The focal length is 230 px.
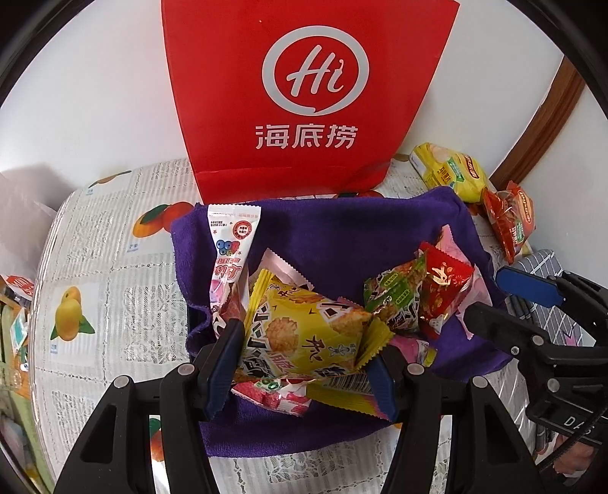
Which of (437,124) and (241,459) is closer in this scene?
(241,459)

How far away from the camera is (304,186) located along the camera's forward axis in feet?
0.840

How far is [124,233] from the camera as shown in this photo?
22.2cm

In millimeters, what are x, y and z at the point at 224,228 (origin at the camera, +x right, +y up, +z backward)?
(-54, 25, -158)

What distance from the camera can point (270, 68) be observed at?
4.92 inches

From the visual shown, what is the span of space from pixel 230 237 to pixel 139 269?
0.131 meters

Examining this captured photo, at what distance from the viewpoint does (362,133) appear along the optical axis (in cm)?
19.7

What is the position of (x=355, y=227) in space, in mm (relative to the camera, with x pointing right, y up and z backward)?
(59, 40, -243)

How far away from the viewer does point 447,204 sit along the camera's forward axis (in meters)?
0.256

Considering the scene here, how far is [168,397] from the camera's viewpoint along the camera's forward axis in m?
0.057

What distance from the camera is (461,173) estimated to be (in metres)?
0.284

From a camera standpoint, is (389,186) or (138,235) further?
(389,186)

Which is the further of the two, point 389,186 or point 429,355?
point 389,186

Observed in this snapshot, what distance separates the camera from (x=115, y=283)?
192 mm

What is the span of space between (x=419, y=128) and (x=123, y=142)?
0.474 meters

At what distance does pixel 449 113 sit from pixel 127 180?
538 millimetres

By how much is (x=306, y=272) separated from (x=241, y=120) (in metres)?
0.149

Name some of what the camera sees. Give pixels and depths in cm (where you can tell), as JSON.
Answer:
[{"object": "tall red paper bag", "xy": [304, 94], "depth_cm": 15.1}, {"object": "yellow cracker packet", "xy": [304, 334], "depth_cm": 9.7}, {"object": "purple cloth", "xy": [342, 227], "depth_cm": 24.0}, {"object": "tablecloth", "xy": [95, 284]}]
